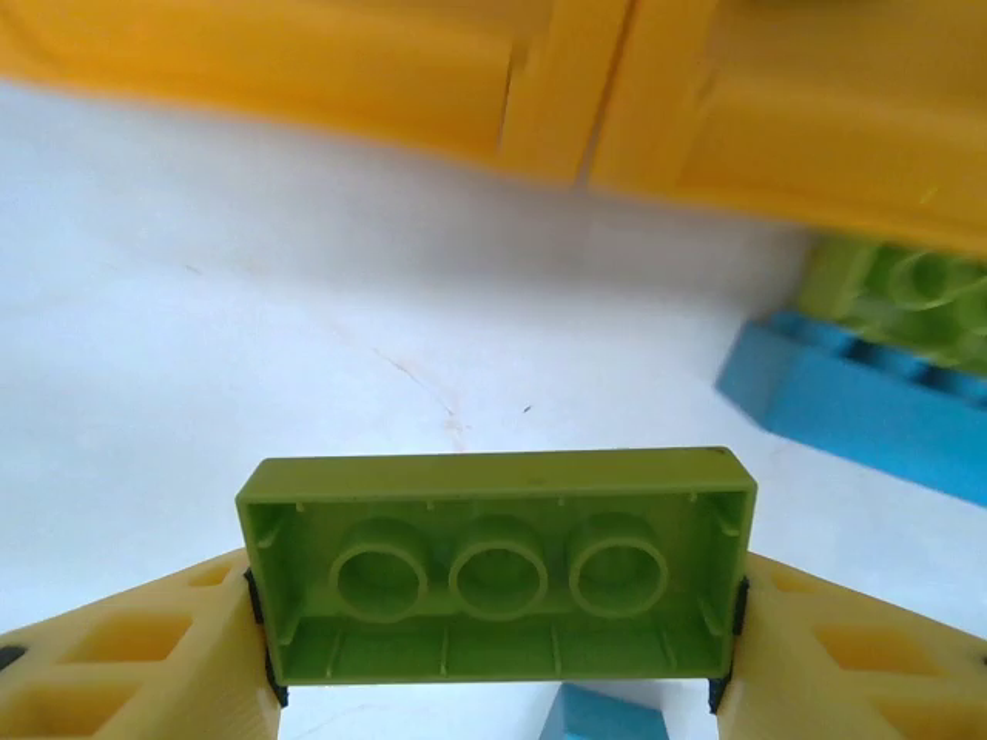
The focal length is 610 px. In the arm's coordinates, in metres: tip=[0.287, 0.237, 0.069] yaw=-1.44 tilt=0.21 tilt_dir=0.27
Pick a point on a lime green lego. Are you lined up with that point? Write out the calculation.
Lime green lego: pixel (497, 540)
Spot straight below the gripper: (499, 586)
Gap right in the image ≈ 0.000 m
Gap up in the image ≈ 0.015 m
Image right, in the arm's axes = (cos(yaw), sin(yaw)) = (cos(-1.44), sin(-1.44)) = (0.130, -0.991)
Image up, in the arm's axes = (-sin(yaw), cos(yaw)) = (0.991, 0.130)
Move = gap right × image right + gap up × image up = 0.000 × (0.130, -0.991) + 0.015 × (0.991, 0.130) = (0.015, 0.002) m
New position = tip + move = (0.287, 0.237) + (0.015, 0.002) = (0.302, 0.239) m
Length of the move = √(0.015² + 0.002²) = 0.015 m
Lined up (within 0.02 m)? 0.015 < 0.02, so yes
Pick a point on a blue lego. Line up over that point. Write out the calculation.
Blue lego: pixel (864, 407)
Spot straight below the gripper: (499, 586)
Gap right in the image ≈ 0.073 m
Gap up in the image ≈ 0.018 m
Image right, in the arm's axes = (cos(yaw), sin(yaw)) = (cos(-1.44), sin(-1.44)) = (0.130, -0.991)
Image up, in the arm's axes = (-sin(yaw), cos(yaw)) = (0.991, 0.130)
Move = gap right × image right + gap up × image up = 0.073 × (0.130, -0.991) + 0.018 × (0.991, 0.130) = (0.027, -0.070) m
New position = tip + move = (0.287, 0.237) + (0.027, -0.070) = (0.314, 0.167) m
Length of the move = √(0.027² + (-0.070)²) = 0.075 m
Lined up before moving (within 0.02 m)? 0.075 ≥ 0.02, so no
